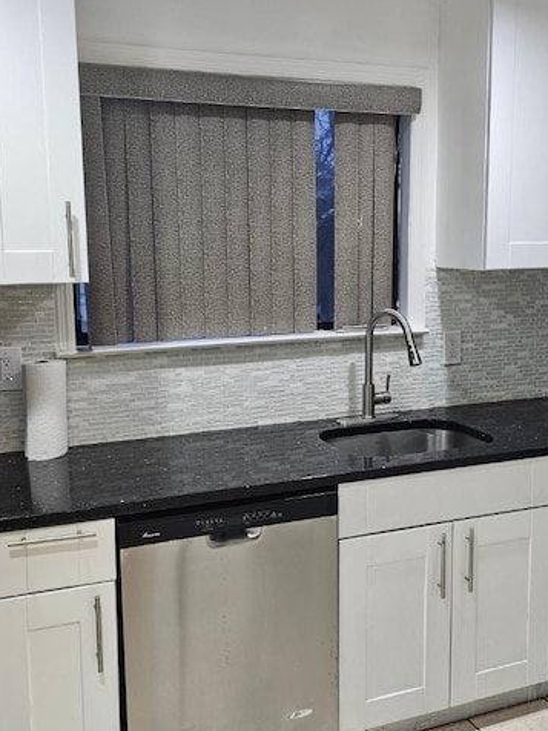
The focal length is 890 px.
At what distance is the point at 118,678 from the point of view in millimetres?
2274

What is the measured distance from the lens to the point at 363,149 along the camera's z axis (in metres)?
3.05

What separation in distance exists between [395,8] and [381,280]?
91 cm

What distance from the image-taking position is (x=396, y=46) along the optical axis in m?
3.00

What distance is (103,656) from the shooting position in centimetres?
224

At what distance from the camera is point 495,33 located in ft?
9.08

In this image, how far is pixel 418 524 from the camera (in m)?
2.56

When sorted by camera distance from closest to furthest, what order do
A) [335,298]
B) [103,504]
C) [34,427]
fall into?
1. [103,504]
2. [34,427]
3. [335,298]

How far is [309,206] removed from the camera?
9.85 feet

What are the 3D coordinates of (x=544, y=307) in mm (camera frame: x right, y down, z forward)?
(1031, -220, 3331)

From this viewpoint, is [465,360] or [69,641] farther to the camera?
[465,360]

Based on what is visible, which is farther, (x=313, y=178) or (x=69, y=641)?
(x=313, y=178)

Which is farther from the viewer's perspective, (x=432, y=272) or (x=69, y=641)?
(x=432, y=272)

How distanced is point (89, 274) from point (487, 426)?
1.38 metres

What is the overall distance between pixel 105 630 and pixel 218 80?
1.65m

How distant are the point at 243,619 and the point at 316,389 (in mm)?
928

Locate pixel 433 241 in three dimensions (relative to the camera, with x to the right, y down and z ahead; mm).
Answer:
(569, -440, 3137)

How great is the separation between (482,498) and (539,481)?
21cm

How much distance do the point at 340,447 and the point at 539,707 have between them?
1.06m

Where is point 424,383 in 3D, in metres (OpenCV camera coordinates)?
(0.55, 0.06, 3.20)

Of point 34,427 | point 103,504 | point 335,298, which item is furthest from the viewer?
point 335,298

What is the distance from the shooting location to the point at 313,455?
262cm

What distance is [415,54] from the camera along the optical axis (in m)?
3.02
